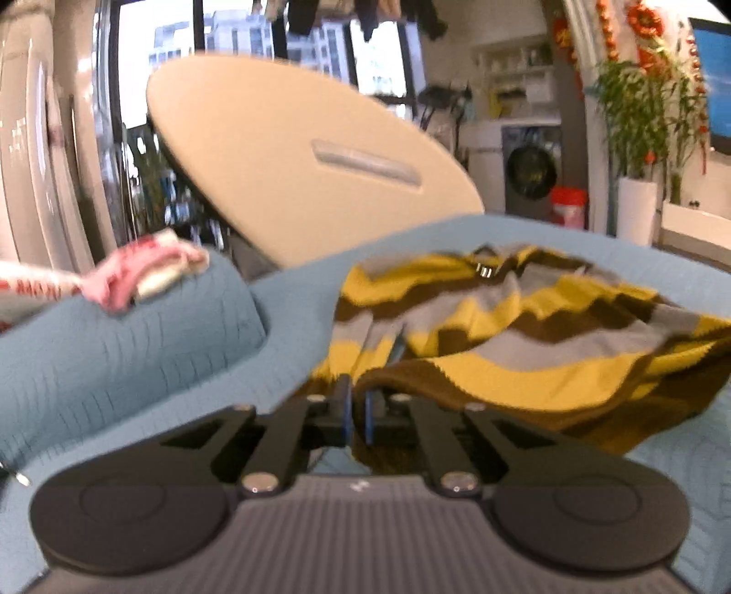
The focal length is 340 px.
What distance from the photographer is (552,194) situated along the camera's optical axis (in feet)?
6.92

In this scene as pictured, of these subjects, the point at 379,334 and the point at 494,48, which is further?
the point at 494,48

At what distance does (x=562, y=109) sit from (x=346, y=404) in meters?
2.76

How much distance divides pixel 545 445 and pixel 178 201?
1975 mm

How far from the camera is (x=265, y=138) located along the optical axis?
0.77 m

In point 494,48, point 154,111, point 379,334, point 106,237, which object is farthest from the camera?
point 494,48

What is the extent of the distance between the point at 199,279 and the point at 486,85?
3248mm

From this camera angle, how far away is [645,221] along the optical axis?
1.55 m

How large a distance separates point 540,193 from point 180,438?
2888 mm

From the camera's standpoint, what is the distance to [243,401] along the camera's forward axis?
35.2cm

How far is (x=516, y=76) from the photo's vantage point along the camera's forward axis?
2302 mm

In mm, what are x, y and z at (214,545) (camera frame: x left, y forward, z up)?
(24, 43, -39)

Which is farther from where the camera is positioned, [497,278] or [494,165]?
[494,165]

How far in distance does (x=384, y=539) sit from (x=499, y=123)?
3.10m

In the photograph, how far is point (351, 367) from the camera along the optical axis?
1.093 ft

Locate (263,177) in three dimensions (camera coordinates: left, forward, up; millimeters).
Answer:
(245, 795, 330)

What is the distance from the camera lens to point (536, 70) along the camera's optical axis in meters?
2.08

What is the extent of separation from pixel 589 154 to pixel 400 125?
1.73m

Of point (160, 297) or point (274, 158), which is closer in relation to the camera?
point (160, 297)

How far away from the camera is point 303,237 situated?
0.88 meters

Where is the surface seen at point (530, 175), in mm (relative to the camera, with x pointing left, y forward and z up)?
(-1378, 2384, 1082)

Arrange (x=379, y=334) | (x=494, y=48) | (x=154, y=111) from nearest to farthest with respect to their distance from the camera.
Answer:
(x=379, y=334)
(x=154, y=111)
(x=494, y=48)

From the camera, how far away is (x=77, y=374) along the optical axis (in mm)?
334
